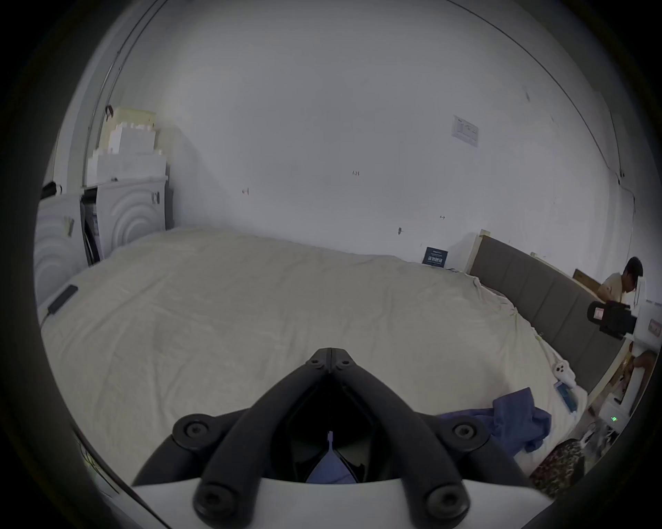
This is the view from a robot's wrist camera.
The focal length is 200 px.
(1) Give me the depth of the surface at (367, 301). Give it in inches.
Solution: 25.0 inches
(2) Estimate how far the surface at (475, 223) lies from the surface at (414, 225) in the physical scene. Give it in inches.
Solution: 19.3 inches
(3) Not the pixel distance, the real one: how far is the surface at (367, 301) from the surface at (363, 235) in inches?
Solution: 24.3 inches
